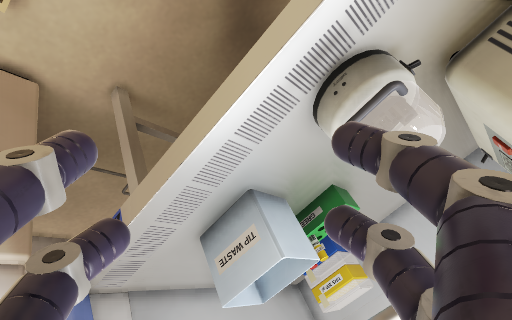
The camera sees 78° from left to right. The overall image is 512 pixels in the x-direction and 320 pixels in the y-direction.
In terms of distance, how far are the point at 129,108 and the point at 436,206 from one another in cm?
112.1

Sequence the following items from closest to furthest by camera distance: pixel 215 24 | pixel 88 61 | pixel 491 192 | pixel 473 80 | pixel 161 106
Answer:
1. pixel 491 192
2. pixel 473 80
3. pixel 88 61
4. pixel 215 24
5. pixel 161 106

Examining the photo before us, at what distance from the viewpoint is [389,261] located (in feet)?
0.54

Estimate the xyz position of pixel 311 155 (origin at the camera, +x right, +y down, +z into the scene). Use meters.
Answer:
(0.096, -0.008, 0.547)

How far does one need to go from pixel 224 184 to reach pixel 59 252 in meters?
0.34

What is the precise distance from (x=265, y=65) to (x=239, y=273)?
32.3cm

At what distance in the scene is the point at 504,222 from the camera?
0.280 ft

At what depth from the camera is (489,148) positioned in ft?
2.12

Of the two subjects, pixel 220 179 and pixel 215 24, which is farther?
pixel 215 24

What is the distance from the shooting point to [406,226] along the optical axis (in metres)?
0.90

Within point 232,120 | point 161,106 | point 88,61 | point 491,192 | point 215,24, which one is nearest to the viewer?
point 491,192

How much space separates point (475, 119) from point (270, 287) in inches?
18.24

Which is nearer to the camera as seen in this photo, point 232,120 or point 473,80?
point 232,120

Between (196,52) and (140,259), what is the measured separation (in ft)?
2.77

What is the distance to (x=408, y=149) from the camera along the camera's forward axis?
0.483 ft

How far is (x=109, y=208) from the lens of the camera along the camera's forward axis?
1.60 metres

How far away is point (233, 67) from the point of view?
129.2cm

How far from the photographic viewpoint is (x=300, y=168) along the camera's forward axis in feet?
1.84

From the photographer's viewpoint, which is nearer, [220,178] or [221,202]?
[220,178]

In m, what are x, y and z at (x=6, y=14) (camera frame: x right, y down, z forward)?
(-0.692, -0.403, 0.877)

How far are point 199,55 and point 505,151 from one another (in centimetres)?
99.5

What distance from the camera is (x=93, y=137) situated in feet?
4.16

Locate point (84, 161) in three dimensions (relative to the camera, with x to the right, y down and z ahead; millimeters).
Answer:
(-91, 1, 168)
